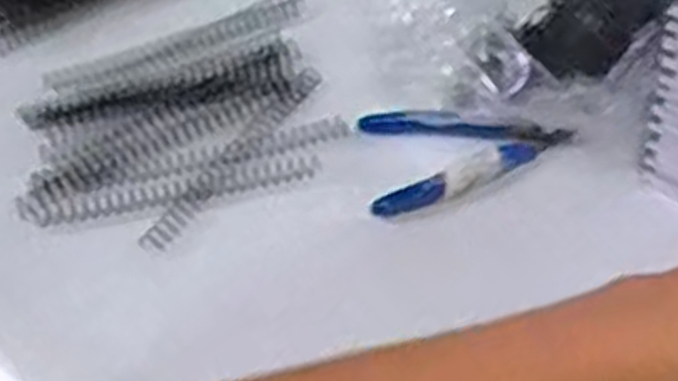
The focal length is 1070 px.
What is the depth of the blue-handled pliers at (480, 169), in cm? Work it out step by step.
Edges: (355, 127), (571, 139)
Real size parallel to the image plane ≈ 11.6 cm
Apparent size = √((571 - 355)² + (139 - 127)²) = 216 px
Distance = focal length · real size / apparent size = 1070 · 11.6 / 216 = 57.5 cm
